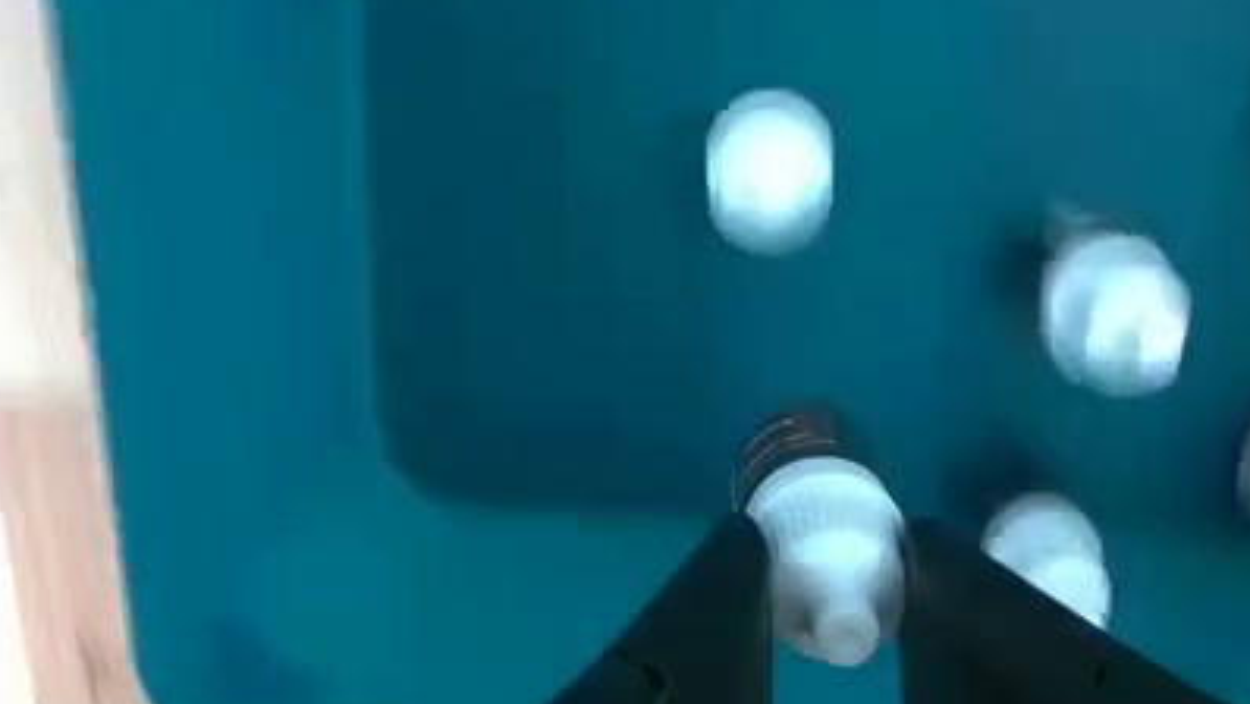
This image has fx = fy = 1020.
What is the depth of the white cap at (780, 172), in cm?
14.2
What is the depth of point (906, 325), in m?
0.189
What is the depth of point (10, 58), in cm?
17.6
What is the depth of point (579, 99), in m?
0.176
